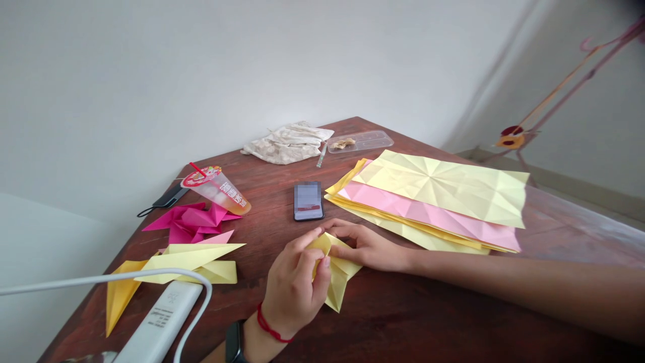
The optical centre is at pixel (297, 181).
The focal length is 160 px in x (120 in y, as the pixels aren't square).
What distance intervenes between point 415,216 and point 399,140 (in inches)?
15.40

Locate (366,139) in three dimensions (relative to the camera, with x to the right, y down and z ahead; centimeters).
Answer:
(26.0, -21.0, 59.6)

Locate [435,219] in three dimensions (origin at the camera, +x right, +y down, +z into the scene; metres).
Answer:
(0.252, 0.094, 0.290)

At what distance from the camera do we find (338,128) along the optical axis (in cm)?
74.8

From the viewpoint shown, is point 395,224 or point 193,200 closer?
point 395,224

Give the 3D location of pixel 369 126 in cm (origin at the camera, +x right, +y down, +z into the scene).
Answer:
(31.5, -31.8, 69.1)

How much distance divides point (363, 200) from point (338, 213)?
6.9cm

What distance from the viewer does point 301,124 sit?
0.776 meters

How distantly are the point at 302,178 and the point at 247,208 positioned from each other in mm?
201

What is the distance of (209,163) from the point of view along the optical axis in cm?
78.3

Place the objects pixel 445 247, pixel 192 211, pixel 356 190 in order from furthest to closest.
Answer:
pixel 192 211, pixel 356 190, pixel 445 247

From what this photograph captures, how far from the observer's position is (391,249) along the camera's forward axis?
223 mm

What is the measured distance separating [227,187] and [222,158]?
0.534 metres

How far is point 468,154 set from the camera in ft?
3.920

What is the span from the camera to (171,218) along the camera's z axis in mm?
464

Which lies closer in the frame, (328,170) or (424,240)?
(424,240)

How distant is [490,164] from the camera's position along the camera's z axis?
3.572 ft

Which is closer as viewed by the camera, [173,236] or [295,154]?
[173,236]

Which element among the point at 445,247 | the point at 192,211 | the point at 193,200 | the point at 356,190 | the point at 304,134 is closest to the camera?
the point at 445,247

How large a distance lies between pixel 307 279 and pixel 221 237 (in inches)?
9.82

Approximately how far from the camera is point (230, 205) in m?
0.426

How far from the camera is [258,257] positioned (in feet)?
1.074

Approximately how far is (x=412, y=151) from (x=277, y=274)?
21.42 inches
